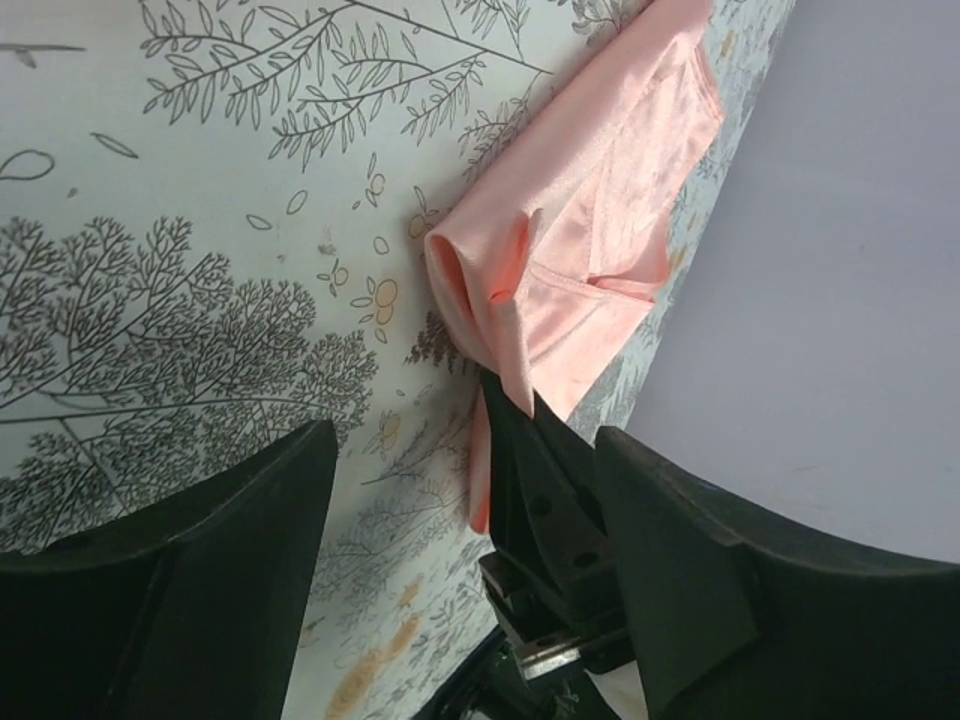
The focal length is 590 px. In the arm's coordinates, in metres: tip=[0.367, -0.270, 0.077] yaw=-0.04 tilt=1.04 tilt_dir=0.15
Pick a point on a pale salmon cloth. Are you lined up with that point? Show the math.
Pale salmon cloth: at (548, 261)
Spot straight below the gripper: (302, 362)
Offset right in the picture ≈ 0.146 m
Offset up in the picture ≈ -0.036 m, ignoring height (the point only appears above the landing spot because of the viewpoint)
Picture right, in the arm's axes = (cos(yaw), sin(yaw)) = (cos(-0.04), sin(-0.04)) = (0.999, -0.040)
Picture up, in the arm's axes = (-sin(yaw), cos(yaw)) = (0.040, 0.999)
Move = offset right × picture right + offset up × picture up = 0.146 × (0.999, -0.040) + (-0.036) × (0.040, 0.999) = (0.144, -0.042) m
New position = tip + move = (0.367, -0.270) + (0.144, -0.042) = (0.511, -0.312) m
Length of the move = √(0.144² + (-0.042)²) = 0.150 m
Lined up (within 0.02 m)? 0.150 ≥ 0.02, so no
